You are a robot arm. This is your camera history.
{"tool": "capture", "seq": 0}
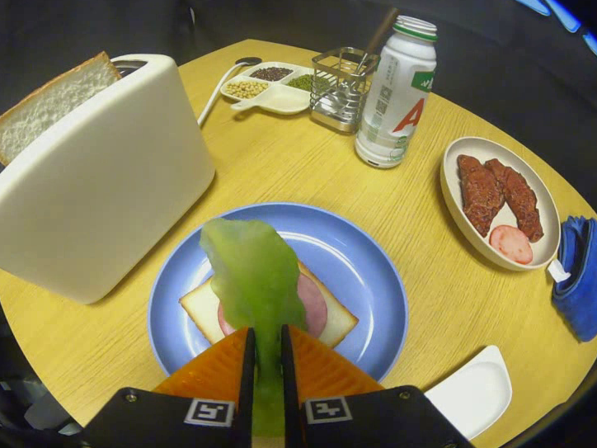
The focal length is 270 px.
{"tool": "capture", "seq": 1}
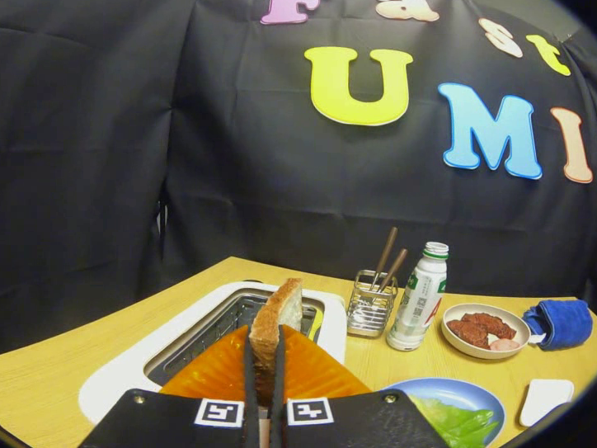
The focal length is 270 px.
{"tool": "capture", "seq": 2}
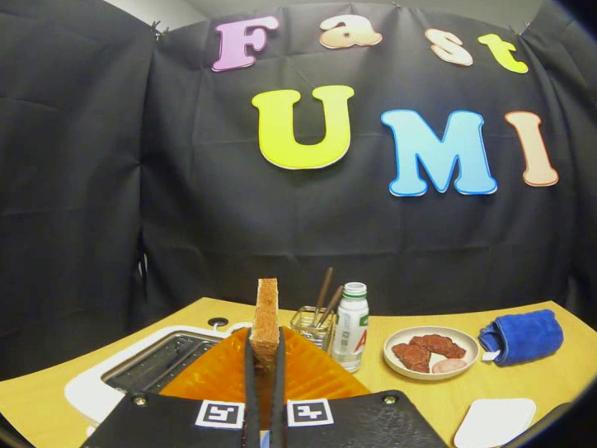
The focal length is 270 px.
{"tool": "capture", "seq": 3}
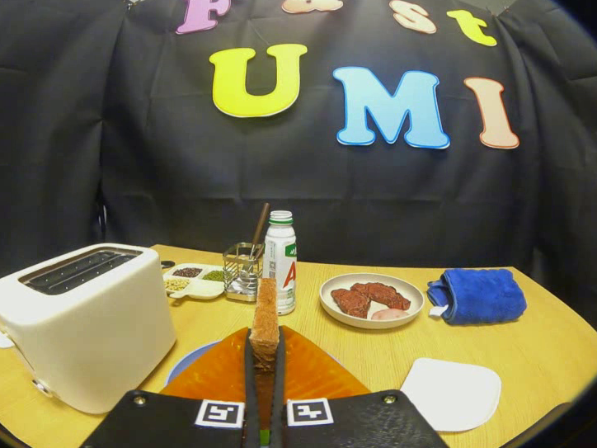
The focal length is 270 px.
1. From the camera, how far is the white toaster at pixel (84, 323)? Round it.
6 inches
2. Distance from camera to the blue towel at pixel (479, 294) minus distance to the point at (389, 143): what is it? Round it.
-12 inches
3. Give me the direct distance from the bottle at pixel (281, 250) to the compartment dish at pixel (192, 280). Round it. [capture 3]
9 inches
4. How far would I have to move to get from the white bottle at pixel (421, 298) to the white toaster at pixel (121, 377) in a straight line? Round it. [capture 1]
14 inches
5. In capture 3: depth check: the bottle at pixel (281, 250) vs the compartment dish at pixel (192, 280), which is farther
the compartment dish
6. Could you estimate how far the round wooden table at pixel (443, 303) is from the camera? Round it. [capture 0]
8 inches
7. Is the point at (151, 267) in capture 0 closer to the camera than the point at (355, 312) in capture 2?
yes
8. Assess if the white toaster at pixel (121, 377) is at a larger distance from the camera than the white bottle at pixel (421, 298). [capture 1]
no
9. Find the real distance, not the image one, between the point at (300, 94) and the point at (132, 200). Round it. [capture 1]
22 inches
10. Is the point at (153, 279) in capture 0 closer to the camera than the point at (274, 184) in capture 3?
yes
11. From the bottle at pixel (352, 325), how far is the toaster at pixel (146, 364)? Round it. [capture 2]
12 inches
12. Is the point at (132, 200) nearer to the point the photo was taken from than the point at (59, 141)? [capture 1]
no
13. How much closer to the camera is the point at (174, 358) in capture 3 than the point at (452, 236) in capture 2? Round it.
15 inches
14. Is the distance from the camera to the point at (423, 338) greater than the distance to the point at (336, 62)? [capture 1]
no
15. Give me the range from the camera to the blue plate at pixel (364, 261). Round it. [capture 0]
8 inches
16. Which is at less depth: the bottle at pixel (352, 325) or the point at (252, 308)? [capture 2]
the bottle at pixel (352, 325)
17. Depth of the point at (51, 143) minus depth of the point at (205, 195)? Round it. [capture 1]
-15 inches
